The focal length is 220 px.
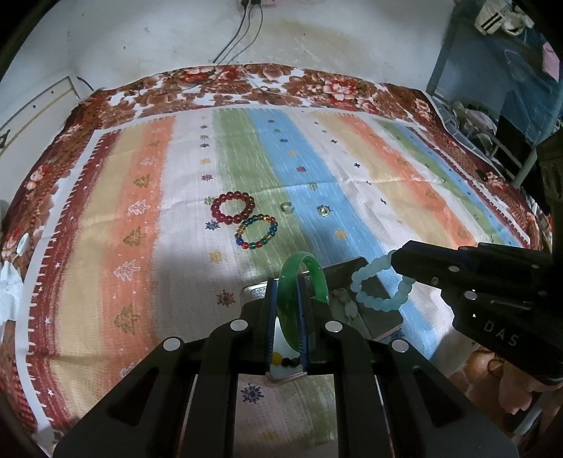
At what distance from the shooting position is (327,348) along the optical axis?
0.070 meters

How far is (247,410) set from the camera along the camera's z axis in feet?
0.537

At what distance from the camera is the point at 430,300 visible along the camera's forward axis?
27.0 cm

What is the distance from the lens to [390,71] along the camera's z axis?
0.924 m

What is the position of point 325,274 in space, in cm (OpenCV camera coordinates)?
(4.4, 4.6, 23.3)

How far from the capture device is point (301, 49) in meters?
0.794

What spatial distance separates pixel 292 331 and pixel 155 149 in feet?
1.668

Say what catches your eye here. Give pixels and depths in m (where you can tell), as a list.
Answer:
- cloth (352, 168): 0.471 m
- pale blue bead bracelet (382, 287)
- green bangle (307, 272)

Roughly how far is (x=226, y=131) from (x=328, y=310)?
536mm

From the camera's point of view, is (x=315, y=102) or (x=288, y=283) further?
(x=315, y=102)

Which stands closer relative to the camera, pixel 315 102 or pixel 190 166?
pixel 190 166

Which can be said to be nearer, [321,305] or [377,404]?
[377,404]

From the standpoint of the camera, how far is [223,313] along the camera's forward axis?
23.6cm

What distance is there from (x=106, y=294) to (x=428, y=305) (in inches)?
18.33

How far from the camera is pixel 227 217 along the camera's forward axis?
0.328 meters

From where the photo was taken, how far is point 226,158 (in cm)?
42.7

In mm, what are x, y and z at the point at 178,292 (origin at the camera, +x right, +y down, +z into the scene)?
(-132, 74, 238)

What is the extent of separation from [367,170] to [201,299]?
0.447 m
